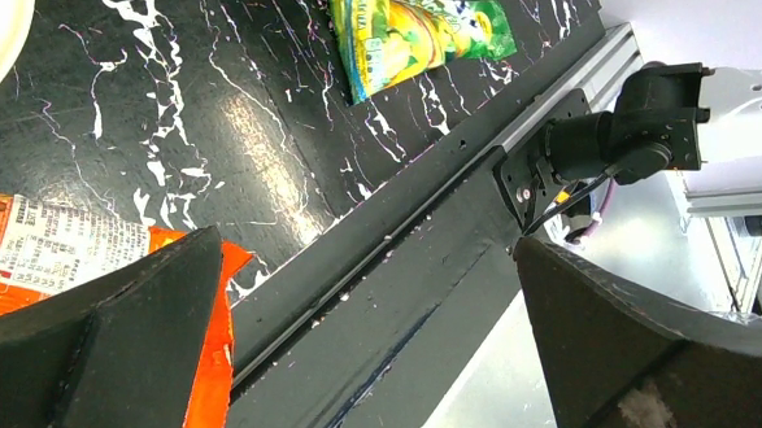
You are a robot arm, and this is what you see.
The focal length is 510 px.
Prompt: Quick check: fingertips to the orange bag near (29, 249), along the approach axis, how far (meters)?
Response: 0.025 metres.

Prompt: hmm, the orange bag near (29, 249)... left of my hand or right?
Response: Easy: left.

